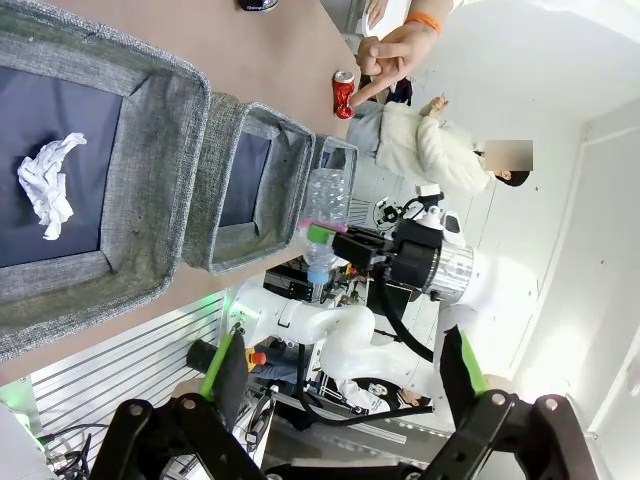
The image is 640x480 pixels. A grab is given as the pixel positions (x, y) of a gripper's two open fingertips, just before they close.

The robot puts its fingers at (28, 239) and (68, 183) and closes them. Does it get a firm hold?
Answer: Yes

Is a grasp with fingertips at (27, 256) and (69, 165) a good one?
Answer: Yes

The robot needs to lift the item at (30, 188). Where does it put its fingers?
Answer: [[17, 219], [71, 168]]

